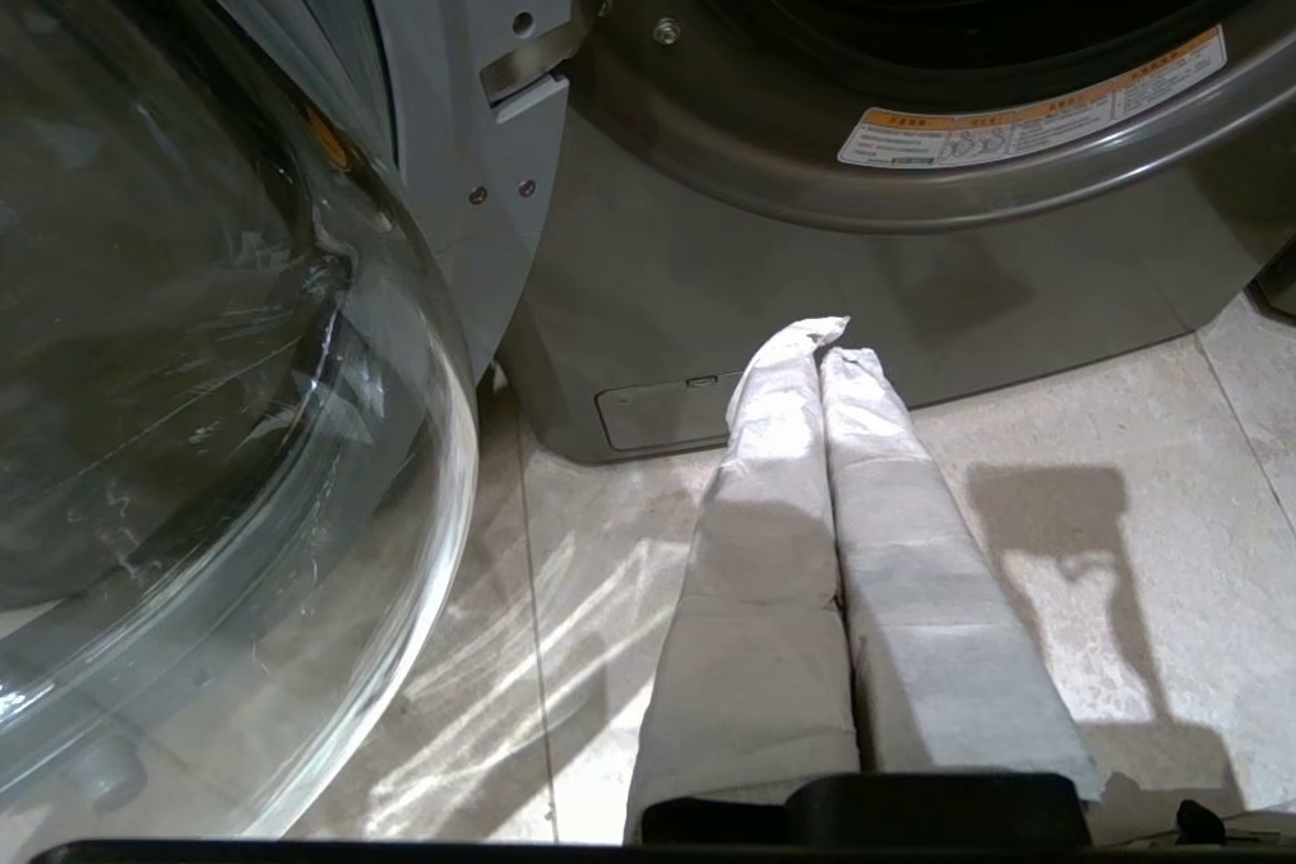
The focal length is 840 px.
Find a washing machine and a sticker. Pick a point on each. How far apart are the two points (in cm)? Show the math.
Washing machine: at (998, 157), depth ≈ 51.9 cm
Sticker: at (901, 141), depth ≈ 48.3 cm
Offset across the image ≈ 6.7 cm
Depth offset = 51.9 - 48.3 = 3.6 cm
Straight-line distance = √(offset across the image² + depth offset²) = √(6.7² + 3.6²) = 7.6 cm
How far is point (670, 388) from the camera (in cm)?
63.0
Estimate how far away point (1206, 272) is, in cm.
67.4
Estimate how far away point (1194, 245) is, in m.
0.629
